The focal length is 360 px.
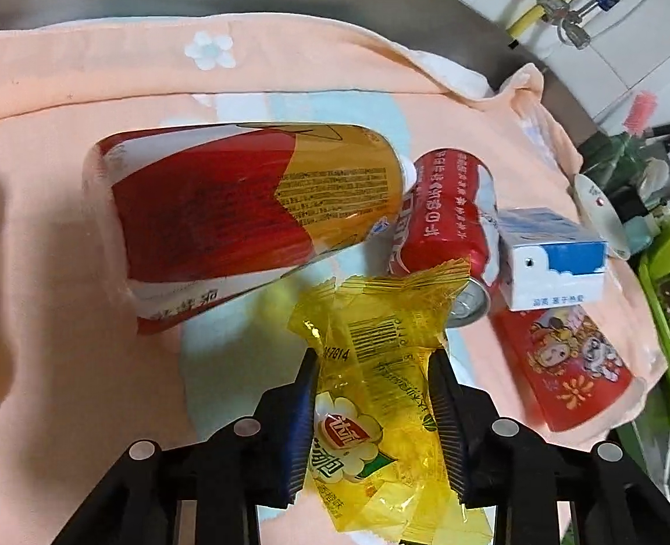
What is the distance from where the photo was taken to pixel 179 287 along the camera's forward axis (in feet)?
0.32

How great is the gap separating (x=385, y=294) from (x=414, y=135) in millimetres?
243

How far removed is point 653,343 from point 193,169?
2.189 feet

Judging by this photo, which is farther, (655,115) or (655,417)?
(655,115)

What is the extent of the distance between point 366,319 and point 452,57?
1.497 feet

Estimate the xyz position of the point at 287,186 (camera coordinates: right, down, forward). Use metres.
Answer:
(-0.017, -0.030, 0.122)

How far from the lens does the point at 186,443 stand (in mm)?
124

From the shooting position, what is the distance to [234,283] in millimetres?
114

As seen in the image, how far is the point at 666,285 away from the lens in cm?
41.2

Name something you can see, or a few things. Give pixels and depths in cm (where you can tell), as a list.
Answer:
- red can [444, 229]: 17.7 cm
- red paper cup [572, 364]: 19.2 cm
- peach towel [53, 311]
- yellow candy wrapper [379, 351]: 11.6 cm

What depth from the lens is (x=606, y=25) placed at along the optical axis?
0.41m

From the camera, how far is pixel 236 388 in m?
0.15

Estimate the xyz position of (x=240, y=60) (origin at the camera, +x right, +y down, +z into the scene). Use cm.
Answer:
(-7.2, -15.0, 22.0)

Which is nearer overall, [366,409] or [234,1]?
[366,409]

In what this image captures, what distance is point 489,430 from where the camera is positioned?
0.07 metres

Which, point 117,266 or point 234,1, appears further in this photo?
point 234,1

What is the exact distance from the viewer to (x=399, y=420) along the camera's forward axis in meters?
0.11

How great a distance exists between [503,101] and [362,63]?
0.34 metres
